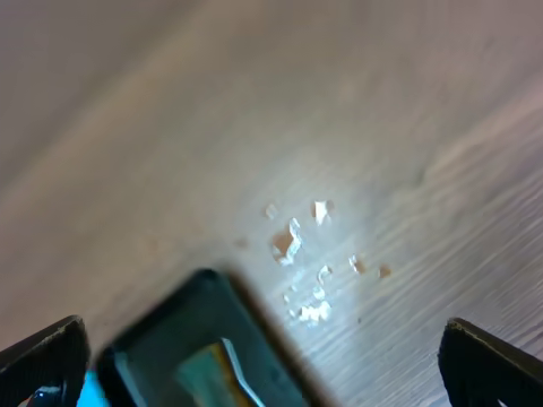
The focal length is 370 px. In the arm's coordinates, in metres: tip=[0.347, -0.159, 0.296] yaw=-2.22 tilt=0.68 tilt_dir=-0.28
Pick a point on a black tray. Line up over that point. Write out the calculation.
Black tray: at (158, 332)
Spot straight below the gripper: (345, 291)
Offset right in the image ≈ -0.217 m
Offset up in the image ≈ -0.053 m
Image right, in the arm's axes = (cos(yaw), sin(yaw)) = (cos(-2.22), sin(-2.22)) = (-0.605, -0.797)
Image up, in the arm's axes = (-sin(yaw), cos(yaw)) = (0.797, -0.605)
Move = offset right × image right + offset up × image up = -0.217 × (-0.605, -0.797) + (-0.053) × (0.797, -0.605) = (0.089, 0.205) m
Target = tip + move = (0.347, -0.159) + (0.089, 0.205) = (0.436, 0.046) m
Distance to move = √(0.089² + 0.205²) = 0.223 m
Already lined up (within 0.02 m)? 0.223 ≥ 0.02, so no
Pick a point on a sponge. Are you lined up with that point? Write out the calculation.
Sponge: at (215, 367)
Spot straight below the gripper: (345, 291)
Offset right in the image ≈ -0.143 m
Offset up in the image ≈ -0.086 m
Image right, in the arm's axes = (cos(yaw), sin(yaw)) = (cos(-2.22), sin(-2.22)) = (-0.605, -0.797)
Image up, in the arm's axes = (-sin(yaw), cos(yaw)) = (0.797, -0.605)
Move = offset right × image right + offset up × image up = -0.143 × (-0.605, -0.797) + (-0.086) × (0.797, -0.605) = (0.018, 0.166) m
Target = tip + move = (0.347, -0.159) + (0.018, 0.166) = (0.365, 0.007) m
Distance to move = √(0.018² + 0.166²) = 0.167 m
Lined up (within 0.02 m)? 0.167 ≥ 0.02, so no
